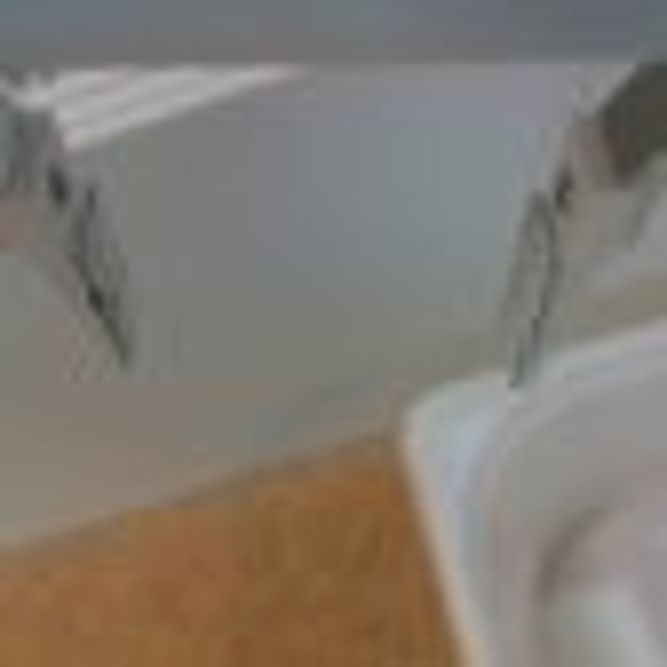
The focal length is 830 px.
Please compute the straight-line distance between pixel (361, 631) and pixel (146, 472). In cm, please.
14.5 cm
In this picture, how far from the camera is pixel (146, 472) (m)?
0.466 m
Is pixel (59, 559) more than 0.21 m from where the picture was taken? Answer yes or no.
yes
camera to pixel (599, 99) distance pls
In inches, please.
13.4 in
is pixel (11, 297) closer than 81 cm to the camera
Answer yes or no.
yes
